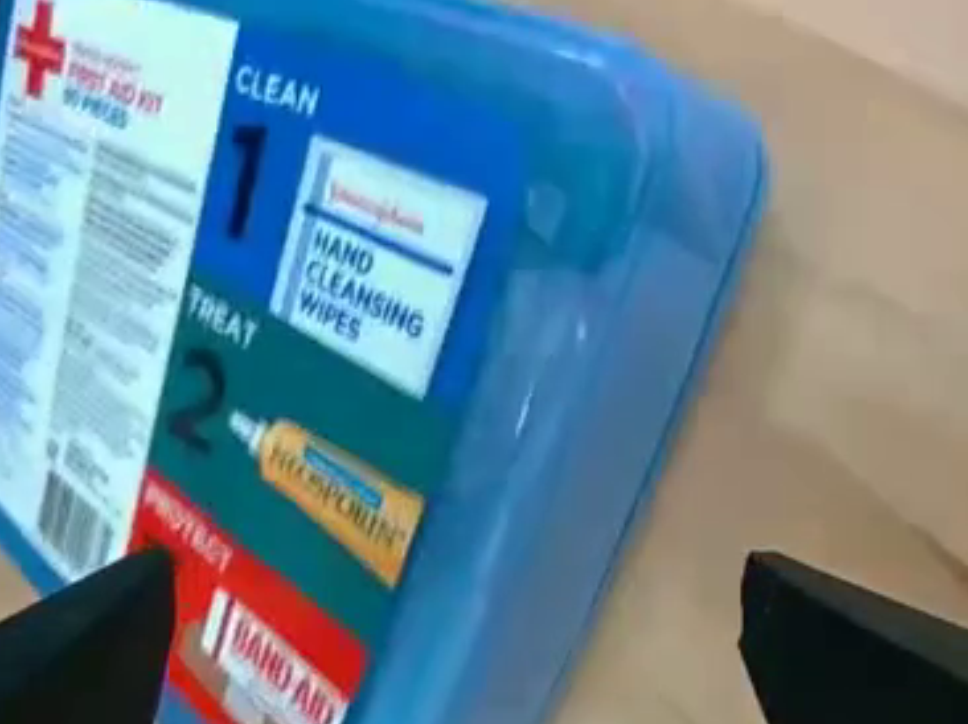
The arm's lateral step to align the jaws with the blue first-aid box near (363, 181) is 1.6 cm left.
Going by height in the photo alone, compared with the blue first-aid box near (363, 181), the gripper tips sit lower.
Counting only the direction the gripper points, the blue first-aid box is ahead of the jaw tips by 2.9 cm.
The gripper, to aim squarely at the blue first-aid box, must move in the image up.
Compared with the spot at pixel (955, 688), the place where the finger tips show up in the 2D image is higher.
